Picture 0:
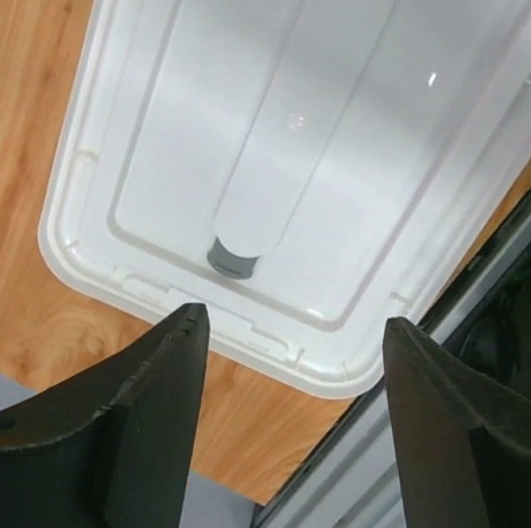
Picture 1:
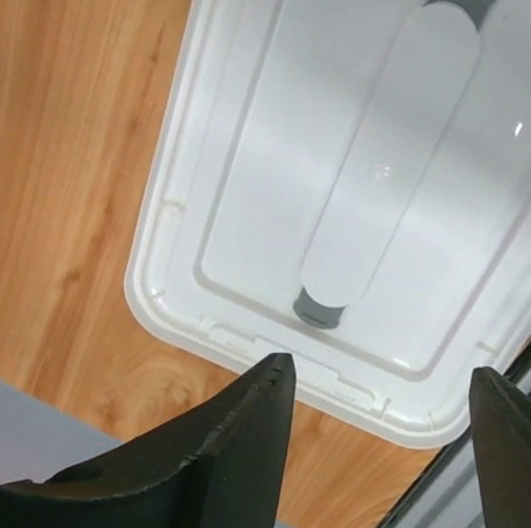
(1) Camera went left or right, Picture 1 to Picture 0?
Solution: Right
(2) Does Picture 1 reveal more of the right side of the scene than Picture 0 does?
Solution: No
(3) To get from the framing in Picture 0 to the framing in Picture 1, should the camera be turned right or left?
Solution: Left
